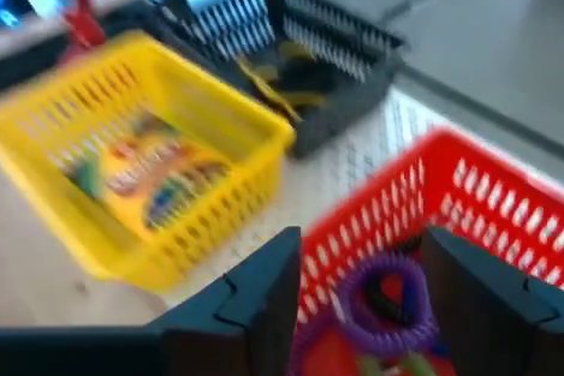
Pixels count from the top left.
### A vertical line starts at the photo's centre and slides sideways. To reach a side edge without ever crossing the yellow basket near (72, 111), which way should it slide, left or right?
right

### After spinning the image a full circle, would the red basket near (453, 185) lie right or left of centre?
right

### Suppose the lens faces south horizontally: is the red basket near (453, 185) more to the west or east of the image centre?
west

